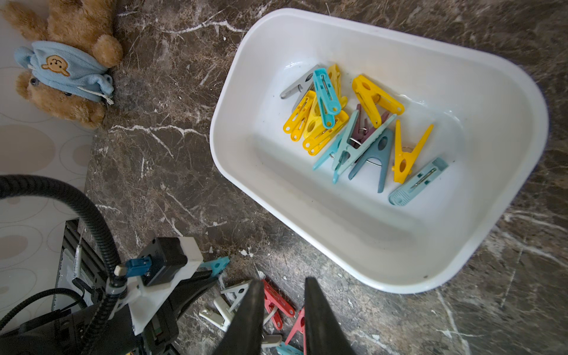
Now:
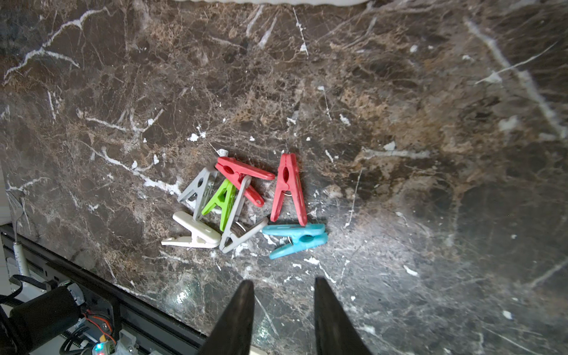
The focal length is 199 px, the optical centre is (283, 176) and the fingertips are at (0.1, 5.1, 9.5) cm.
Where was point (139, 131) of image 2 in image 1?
[204, 224]
